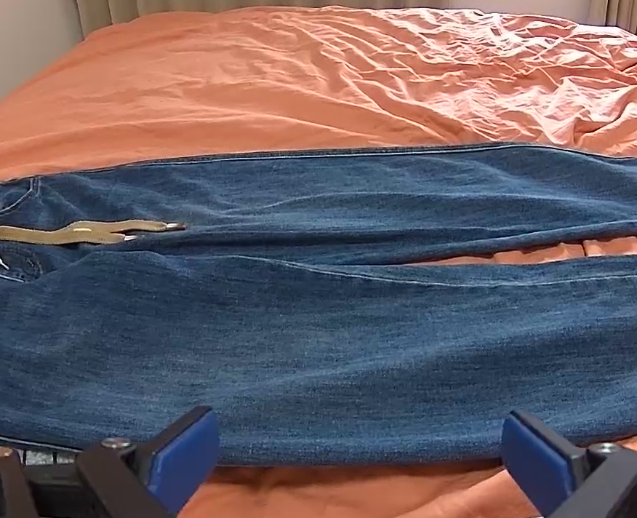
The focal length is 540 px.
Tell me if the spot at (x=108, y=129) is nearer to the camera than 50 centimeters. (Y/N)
N
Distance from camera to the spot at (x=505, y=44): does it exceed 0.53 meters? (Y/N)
Y
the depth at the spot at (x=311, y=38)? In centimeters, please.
103.9 centimeters, roughly.
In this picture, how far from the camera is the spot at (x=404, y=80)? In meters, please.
Around 0.879 meters.
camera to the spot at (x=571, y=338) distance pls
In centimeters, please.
It's about 42.3 centimeters away.
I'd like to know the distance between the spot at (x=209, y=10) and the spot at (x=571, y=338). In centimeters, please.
It comes to 180.1 centimeters.
